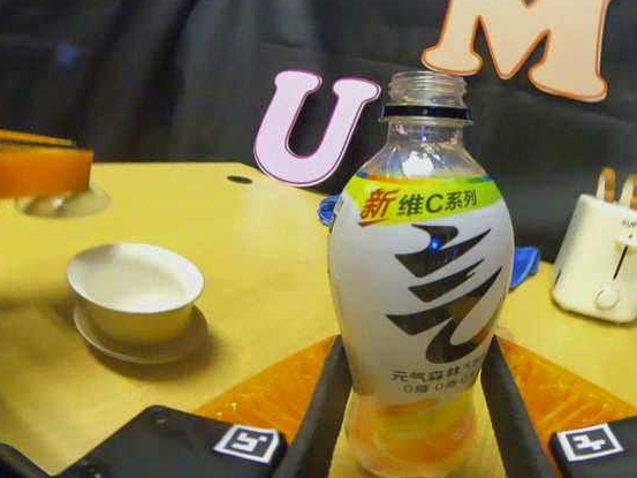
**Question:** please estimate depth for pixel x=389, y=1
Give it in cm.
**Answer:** Close to 60.4 cm.

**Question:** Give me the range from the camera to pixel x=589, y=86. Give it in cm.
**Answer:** The camera is 42.4 cm from pixel x=589, y=86.

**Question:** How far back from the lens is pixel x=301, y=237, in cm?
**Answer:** Depth: 54.3 cm.

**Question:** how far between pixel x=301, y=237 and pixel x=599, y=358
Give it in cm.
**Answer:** Around 42.2 cm.

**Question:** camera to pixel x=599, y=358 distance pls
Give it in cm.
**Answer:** Estimated at 25.6 cm.

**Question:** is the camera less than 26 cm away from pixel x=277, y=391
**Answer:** Yep.

